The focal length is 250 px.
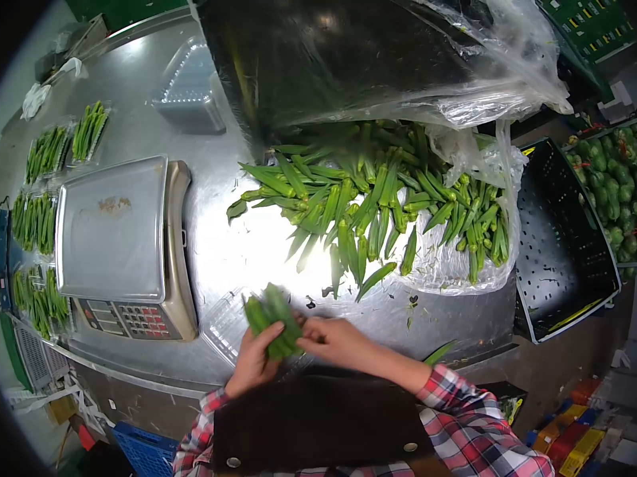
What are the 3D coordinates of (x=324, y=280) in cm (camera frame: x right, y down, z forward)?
(1.1, 7.8, 45.1)

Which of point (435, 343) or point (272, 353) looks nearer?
point (272, 353)

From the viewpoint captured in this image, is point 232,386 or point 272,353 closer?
point 232,386

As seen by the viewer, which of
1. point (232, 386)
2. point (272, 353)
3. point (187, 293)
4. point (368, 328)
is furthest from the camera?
point (368, 328)

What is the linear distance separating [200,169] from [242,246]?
18.4cm

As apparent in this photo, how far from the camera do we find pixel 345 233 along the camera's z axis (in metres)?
0.433

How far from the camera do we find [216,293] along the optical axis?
0.432 metres

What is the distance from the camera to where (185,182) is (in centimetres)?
39.9

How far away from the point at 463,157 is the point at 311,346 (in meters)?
0.394

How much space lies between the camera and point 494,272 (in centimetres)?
46.9

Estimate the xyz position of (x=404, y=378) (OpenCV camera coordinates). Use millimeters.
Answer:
(116, 198, 289)

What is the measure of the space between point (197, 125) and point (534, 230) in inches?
44.29

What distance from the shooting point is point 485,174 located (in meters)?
0.377

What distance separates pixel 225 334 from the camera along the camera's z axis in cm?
42.1

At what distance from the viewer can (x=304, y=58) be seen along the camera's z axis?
0.185 m

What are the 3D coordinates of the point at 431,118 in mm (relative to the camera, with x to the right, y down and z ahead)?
(126, -139, 235)

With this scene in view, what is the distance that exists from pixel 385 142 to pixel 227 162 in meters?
0.315

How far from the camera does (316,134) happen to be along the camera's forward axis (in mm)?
421

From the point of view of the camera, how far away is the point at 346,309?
452mm

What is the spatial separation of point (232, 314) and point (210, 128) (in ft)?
1.235

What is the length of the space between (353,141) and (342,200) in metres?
0.116

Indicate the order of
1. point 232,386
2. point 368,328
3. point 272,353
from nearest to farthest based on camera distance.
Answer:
point 232,386
point 272,353
point 368,328
